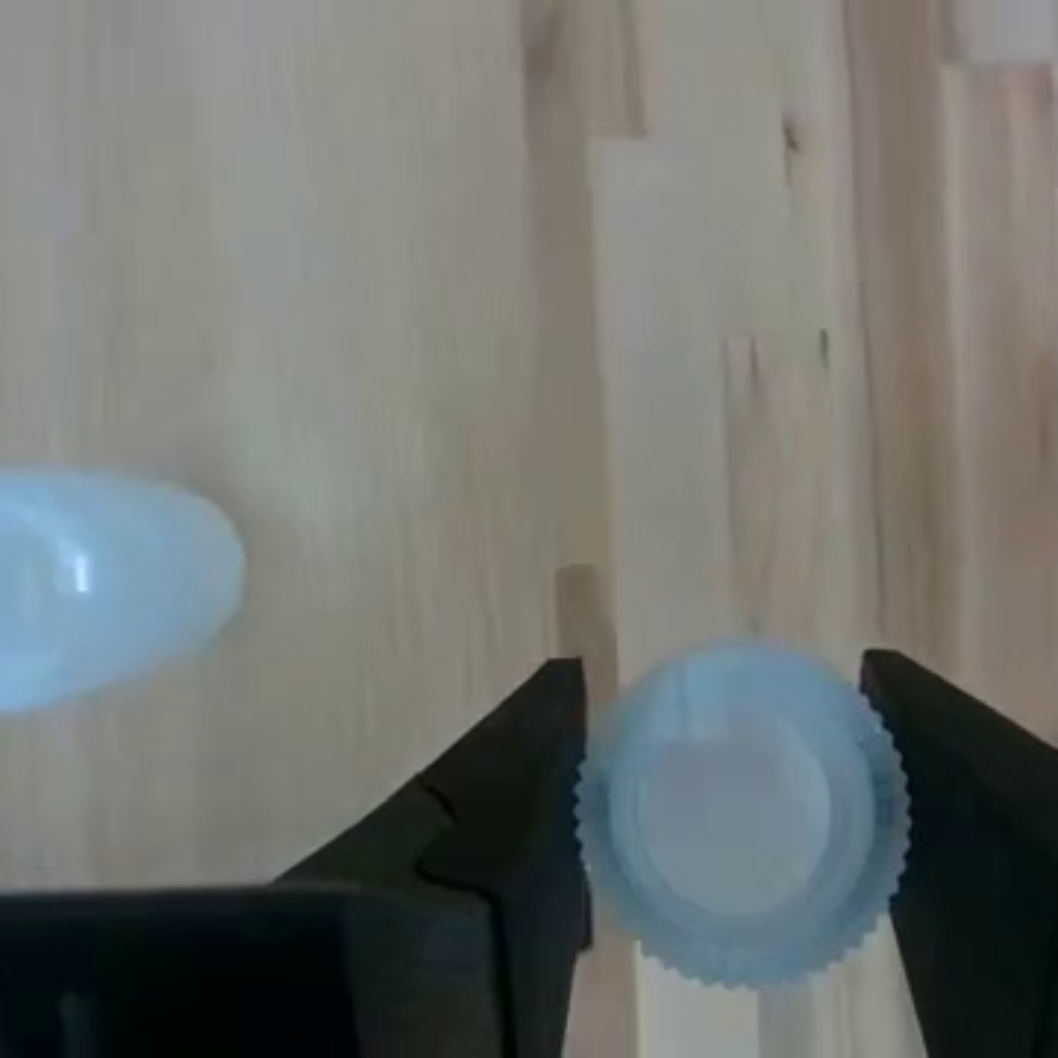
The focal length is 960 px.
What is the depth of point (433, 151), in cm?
18.0
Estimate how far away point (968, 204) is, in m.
0.348
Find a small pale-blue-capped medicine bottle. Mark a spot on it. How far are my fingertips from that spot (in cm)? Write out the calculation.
Where the fingertips would meet: pixel (714, 705), depth ~ 11.0 cm
Small pale-blue-capped medicine bottle: pixel (739, 853), depth ~ 8.4 cm
Forward = object depth - fingertip depth = 8.4 - 11.0 = -2.6 cm
Right of the fingertips ~ 0.0 cm
Down from the fingertips ~ 0.9 cm
Total distance = sqrt(forward**2 + right**2 + down**2) = sqrt((-2.6)**2 + 0.0**2 + 0.9**2) = 2.8 cm
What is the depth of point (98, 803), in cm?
17.5
